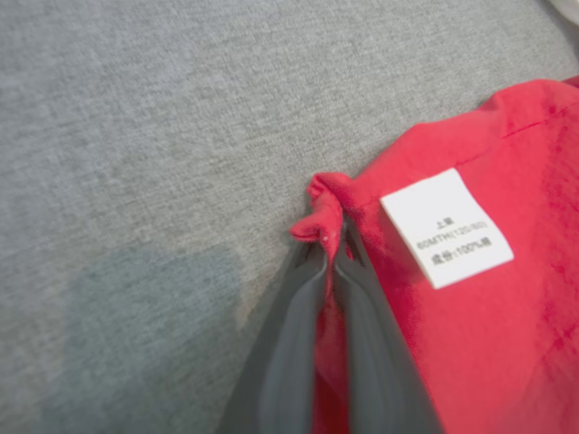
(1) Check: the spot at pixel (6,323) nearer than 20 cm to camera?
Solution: yes
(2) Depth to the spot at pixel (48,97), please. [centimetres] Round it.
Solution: 8 cm, roughly.
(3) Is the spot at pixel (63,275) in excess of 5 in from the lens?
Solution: no
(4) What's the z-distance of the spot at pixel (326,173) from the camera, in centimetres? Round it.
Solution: The spot at pixel (326,173) sits about 9 cm away.
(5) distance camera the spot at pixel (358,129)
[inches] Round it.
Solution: 4 in or so.
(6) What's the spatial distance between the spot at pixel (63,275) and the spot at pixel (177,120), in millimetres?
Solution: Around 50 mm, point to point.
